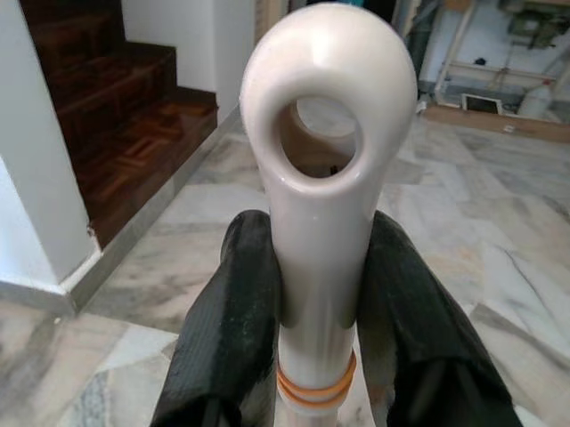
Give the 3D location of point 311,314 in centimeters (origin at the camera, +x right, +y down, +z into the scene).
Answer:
(0.5, 2.3, 8.2)

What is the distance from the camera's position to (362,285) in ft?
0.272

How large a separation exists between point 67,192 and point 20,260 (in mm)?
195

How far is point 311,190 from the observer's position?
6.3 cm

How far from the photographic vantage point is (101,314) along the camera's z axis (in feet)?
3.025

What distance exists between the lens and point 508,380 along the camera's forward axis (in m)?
0.869

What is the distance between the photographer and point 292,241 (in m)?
0.071

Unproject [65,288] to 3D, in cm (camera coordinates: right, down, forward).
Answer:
(-53.2, 18.1, 87.0)

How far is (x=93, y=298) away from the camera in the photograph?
95.5cm

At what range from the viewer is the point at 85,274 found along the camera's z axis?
35.98 inches

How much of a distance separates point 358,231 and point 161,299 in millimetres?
992

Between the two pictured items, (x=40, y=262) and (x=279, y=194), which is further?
(x=40, y=262)

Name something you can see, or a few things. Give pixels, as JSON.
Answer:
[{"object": "broom handle", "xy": [324, 178]}]

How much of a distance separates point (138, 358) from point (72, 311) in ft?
0.716

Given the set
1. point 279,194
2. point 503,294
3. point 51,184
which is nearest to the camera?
point 279,194

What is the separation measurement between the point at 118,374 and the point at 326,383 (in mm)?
869

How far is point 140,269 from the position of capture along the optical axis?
1.051 meters

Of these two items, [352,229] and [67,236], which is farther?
[67,236]
